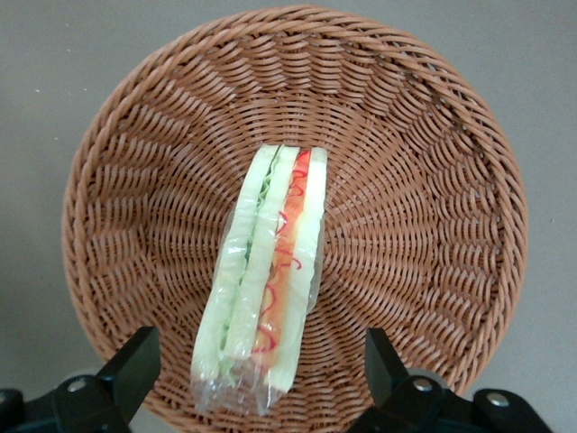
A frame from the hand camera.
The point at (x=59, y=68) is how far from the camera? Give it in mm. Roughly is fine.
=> 257 millimetres or so.
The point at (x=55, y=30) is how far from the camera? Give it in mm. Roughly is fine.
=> 254 millimetres or so.
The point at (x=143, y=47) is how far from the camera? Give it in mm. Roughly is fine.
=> 255 millimetres or so.
